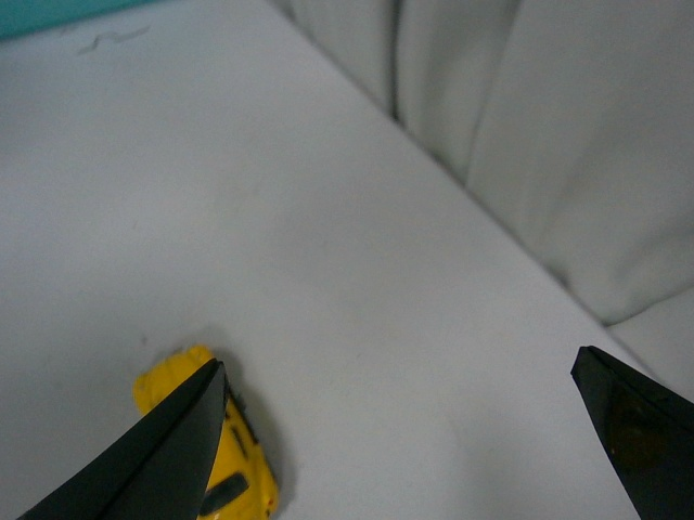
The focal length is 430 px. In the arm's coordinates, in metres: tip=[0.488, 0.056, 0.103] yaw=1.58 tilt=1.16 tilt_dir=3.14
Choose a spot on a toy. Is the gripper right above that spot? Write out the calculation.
Toy: at (242, 486)
Spot straight below the gripper: (343, 491)
Offset right in the picture ≈ -0.052 m
Offset up in the picture ≈ -0.005 m
Picture right, in the arm's axes = (cos(yaw), sin(yaw)) = (cos(1.58), sin(1.58)) = (-0.009, 1.000)
Picture up, in the arm's axes = (-sin(yaw), cos(yaw)) = (-1.000, -0.009)
Move = offset right * picture right + offset up * picture up = -0.052 * (-0.009, 1.000) + (-0.005) * (-1.000, -0.009) = (0.005, -0.052) m
Target = tip + move = (0.488, 0.056) + (0.005, -0.052) = (0.493, 0.004) m
Length of the move = sqrt(0.005^2 + (-0.052)^2) = 0.052 m
Lined up (within 0.02 m)? 0.052 >= 0.02, so no
